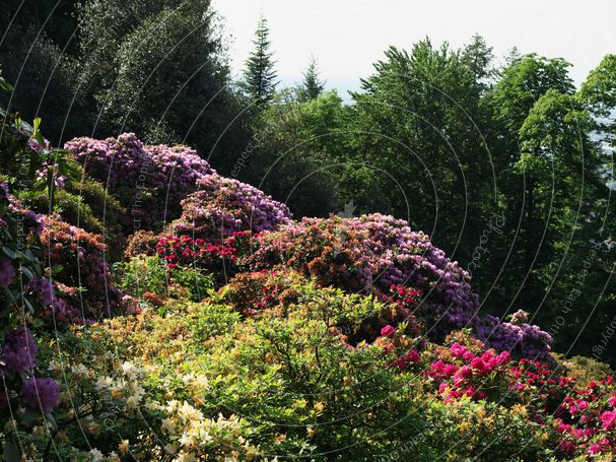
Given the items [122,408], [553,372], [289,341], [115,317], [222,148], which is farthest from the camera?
[222,148]

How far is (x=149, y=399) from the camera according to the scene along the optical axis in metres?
5.70

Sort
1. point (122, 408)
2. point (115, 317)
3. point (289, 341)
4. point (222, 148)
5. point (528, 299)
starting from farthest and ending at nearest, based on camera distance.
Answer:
point (528, 299)
point (222, 148)
point (115, 317)
point (289, 341)
point (122, 408)

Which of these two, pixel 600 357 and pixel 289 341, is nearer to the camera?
pixel 289 341

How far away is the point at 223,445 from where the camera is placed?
206 inches

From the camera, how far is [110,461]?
204 inches

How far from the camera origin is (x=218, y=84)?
25581 millimetres

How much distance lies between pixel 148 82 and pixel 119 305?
14893 mm

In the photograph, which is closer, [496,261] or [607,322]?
[607,322]

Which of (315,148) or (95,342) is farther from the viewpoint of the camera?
(315,148)

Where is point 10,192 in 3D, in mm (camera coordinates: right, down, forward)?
(-1775, -229, 5003)

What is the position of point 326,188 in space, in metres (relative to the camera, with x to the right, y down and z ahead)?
(0.60, -1.38, 26.68)

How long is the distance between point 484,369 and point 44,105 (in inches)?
754

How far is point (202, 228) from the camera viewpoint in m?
14.1

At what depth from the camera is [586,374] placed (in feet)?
53.2

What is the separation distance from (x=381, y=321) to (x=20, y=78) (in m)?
17.3

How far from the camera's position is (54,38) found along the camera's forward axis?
3131 cm

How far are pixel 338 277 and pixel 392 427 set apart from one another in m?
5.21

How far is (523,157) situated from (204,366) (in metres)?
25.4

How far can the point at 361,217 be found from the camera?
48.9ft

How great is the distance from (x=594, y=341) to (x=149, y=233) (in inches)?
812

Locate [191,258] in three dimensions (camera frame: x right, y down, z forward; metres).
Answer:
(-1.89, 0.45, 13.39)

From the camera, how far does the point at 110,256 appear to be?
1244 centimetres
